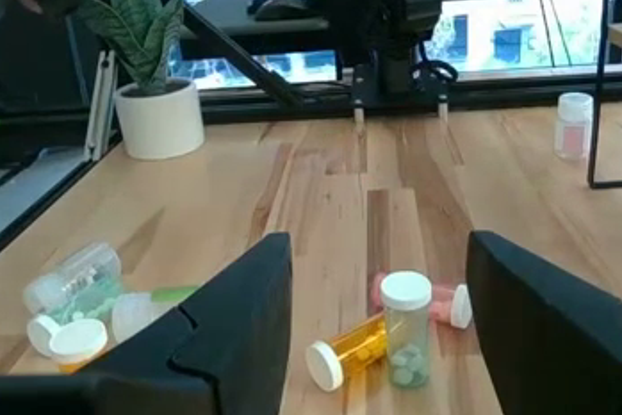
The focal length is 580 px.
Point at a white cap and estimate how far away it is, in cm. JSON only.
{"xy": [407, 289], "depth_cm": 29.4}
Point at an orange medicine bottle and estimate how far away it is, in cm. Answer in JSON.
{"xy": [341, 358], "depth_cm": 32.2}
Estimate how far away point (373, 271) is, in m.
0.42
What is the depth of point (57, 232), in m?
0.52
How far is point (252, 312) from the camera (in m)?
0.07
